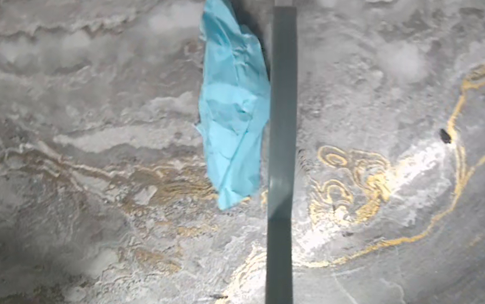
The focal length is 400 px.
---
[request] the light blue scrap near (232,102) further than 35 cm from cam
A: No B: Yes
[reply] A
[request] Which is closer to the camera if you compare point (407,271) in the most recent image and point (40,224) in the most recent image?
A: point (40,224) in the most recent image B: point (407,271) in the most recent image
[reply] B
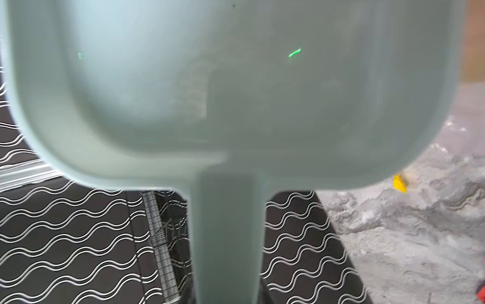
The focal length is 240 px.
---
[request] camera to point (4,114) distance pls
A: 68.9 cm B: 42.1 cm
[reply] B
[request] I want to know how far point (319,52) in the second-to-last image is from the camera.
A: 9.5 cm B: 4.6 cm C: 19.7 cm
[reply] C
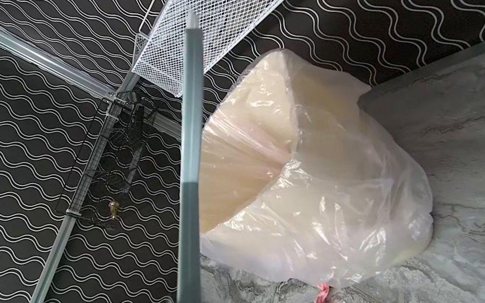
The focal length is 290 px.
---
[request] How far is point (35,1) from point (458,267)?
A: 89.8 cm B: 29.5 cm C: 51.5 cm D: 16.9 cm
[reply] A
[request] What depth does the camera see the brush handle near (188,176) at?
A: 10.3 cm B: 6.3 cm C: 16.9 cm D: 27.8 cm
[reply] A
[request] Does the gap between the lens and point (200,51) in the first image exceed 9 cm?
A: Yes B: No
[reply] A
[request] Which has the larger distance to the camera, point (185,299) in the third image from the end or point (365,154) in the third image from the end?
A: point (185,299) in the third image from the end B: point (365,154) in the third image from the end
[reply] A
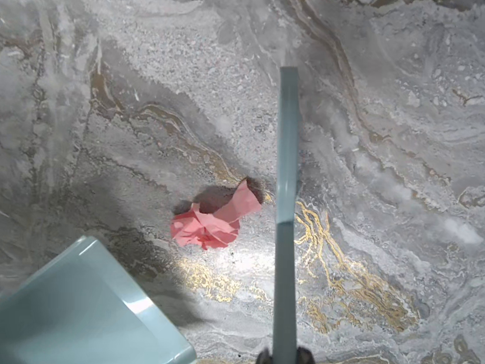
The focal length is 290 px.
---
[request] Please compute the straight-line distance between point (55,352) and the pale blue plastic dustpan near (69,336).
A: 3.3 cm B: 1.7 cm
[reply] B
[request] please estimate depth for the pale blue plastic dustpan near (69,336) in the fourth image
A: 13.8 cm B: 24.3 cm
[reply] B
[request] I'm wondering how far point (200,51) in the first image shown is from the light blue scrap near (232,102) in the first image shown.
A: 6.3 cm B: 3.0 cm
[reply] B
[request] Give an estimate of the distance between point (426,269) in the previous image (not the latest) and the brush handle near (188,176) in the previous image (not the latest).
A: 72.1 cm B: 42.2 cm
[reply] B
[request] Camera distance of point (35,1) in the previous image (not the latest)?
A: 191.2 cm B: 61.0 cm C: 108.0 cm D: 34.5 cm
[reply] B
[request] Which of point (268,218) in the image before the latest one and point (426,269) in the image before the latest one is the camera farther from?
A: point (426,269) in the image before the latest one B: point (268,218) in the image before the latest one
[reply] A
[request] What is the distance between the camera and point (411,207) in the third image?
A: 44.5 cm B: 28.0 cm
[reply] B
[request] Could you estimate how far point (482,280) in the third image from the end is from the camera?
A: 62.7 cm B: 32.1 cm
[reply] B
